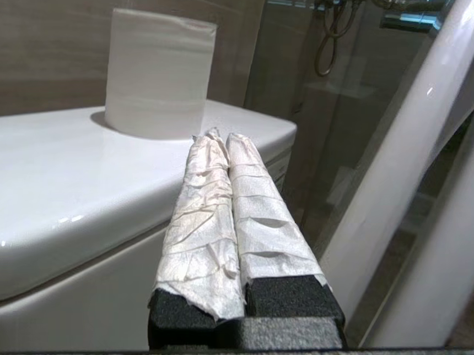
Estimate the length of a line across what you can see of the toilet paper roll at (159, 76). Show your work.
Real span ~ 8.7 cm
Opposite edges: (107, 69), (208, 84)
Apparent span = sqrt((208 - 107)**2 + (84 - 69)**2) = 102 px
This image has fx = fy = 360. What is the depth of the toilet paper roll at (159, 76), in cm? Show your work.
Distance = focal length * real span / apparent span = 360 * 8.7 / 102 = 30.7 cm
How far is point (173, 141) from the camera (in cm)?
30.5
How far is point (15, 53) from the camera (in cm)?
36.0
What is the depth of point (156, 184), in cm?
21.8
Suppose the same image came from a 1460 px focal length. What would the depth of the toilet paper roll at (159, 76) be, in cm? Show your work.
Distance = focal length * real span / apparent span = 1460 * 8.7 / 102 = 124.5 cm
